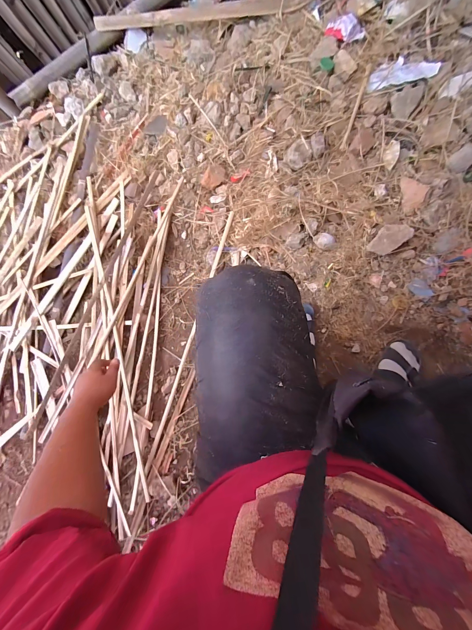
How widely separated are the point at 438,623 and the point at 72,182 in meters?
1.166

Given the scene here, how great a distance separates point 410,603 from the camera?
0.197 metres

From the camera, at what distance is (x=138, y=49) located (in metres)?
0.874

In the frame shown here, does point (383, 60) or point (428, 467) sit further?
point (383, 60)

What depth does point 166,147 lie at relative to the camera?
33.73 inches

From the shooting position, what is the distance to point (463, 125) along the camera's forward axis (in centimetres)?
68.8

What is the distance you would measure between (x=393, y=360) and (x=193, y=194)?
77.3 centimetres

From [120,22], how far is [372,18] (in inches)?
31.12

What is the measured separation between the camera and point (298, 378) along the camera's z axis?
1.234 ft

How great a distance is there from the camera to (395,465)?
311mm

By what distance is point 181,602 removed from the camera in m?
0.174

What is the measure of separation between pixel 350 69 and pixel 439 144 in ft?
1.122

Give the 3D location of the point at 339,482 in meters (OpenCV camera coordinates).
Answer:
(0.106, 0.171, 0.263)

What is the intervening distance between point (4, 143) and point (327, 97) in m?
1.075

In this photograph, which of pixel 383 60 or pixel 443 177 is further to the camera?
pixel 383 60

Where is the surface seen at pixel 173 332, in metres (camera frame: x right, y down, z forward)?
(-0.197, 0.055, 0.816)

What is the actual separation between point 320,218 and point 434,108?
1.459ft

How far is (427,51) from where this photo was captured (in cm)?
75.0

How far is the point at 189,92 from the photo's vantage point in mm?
837

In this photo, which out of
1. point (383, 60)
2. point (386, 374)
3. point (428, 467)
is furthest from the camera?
point (383, 60)

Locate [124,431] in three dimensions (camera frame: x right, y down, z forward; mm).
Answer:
(-325, 338, 752)

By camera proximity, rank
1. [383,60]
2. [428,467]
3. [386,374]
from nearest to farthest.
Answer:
[428,467] < [386,374] < [383,60]

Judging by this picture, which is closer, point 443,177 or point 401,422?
point 401,422
